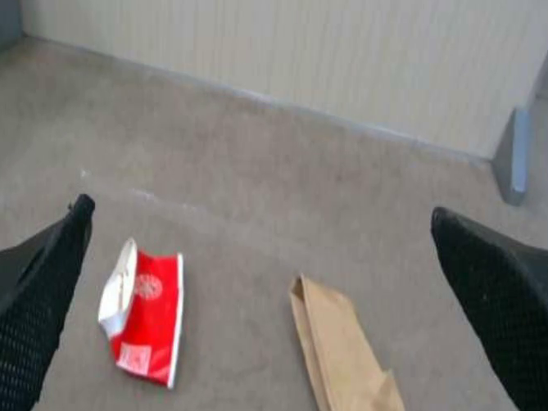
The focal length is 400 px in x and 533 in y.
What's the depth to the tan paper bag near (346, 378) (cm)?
approx. 45.2 cm

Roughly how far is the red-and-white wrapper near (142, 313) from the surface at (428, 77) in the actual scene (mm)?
approx. 777 mm

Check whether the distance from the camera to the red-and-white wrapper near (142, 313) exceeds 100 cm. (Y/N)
N

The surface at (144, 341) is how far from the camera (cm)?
approx. 45.9 cm

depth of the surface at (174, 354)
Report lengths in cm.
approx. 45.5 cm

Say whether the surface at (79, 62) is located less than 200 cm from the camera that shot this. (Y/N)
Y

